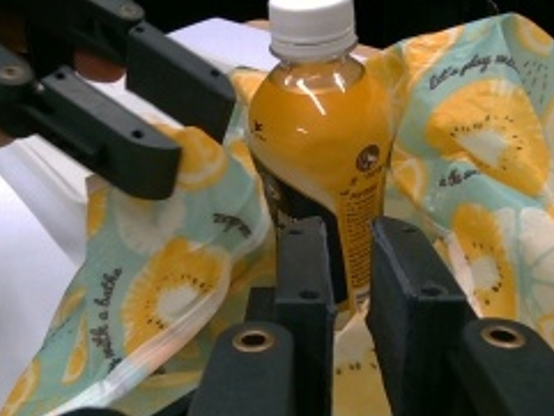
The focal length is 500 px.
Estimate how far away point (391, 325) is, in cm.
8.4
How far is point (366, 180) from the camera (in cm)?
19.2
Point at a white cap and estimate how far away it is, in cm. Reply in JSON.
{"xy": [311, 10], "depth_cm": 16.9}
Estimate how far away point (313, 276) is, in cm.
8.3
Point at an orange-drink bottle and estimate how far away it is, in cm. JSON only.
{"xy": [320, 136], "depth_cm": 17.9}
